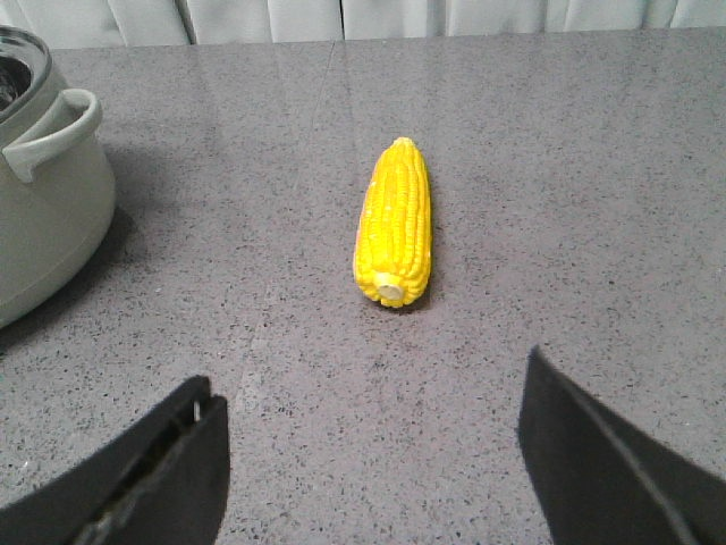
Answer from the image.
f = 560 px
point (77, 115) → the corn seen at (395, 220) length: 0.225 meters
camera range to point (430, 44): 0.679 meters
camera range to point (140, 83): 0.651 meters
